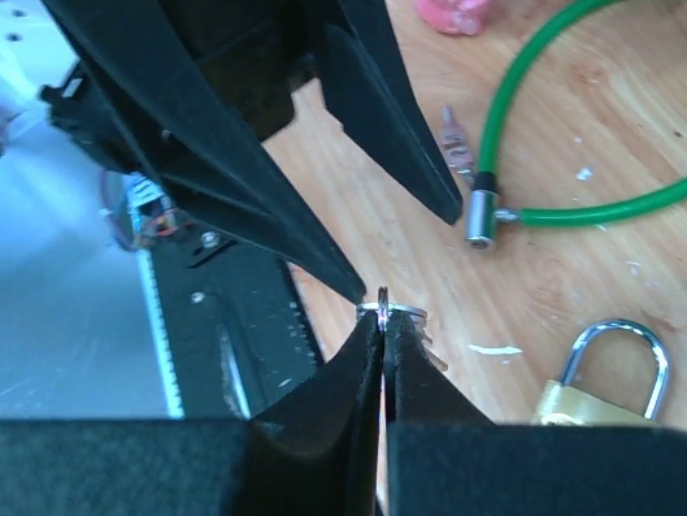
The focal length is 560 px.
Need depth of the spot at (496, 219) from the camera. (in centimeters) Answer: 37.3 cm
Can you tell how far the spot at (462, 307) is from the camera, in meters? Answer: 0.374 m
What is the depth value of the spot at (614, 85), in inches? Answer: 15.0 in
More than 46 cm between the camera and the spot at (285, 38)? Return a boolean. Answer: false
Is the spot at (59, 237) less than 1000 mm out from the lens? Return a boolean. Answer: true
